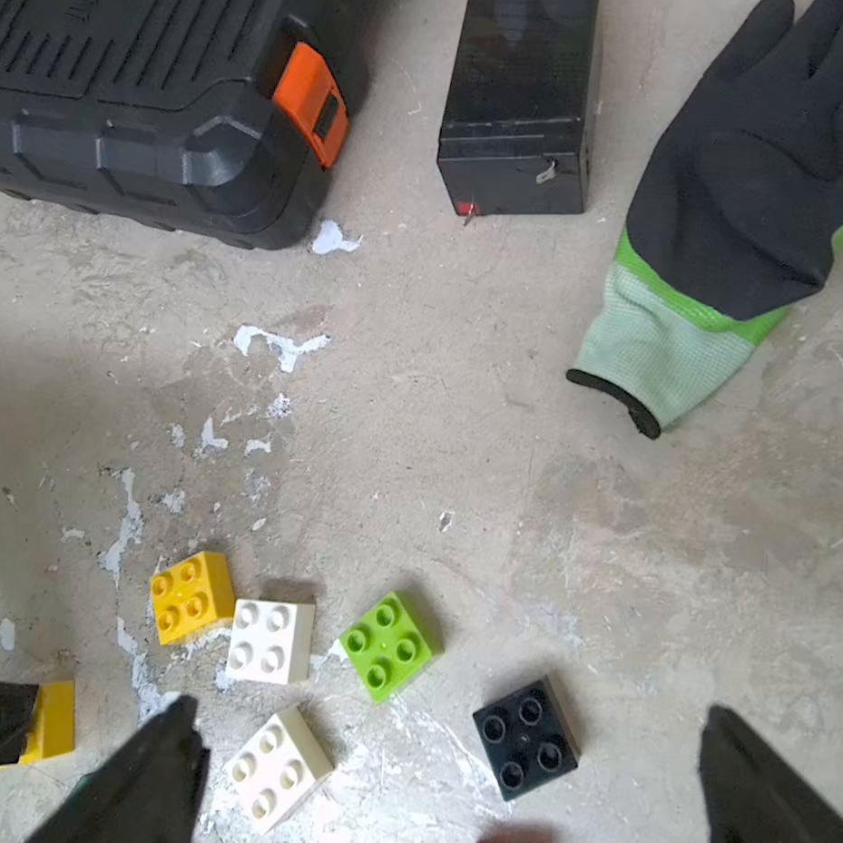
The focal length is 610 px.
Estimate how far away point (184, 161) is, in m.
0.30
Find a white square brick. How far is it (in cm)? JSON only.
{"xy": [269, 631], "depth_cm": 27.7}
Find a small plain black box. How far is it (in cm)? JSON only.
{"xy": [524, 90], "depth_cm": 29.4}
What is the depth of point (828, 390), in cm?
26.5
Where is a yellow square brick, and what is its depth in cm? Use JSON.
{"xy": [191, 593], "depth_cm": 29.6}
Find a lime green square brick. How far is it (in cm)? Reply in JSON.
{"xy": [390, 650], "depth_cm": 26.4}
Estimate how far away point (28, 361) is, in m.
0.39
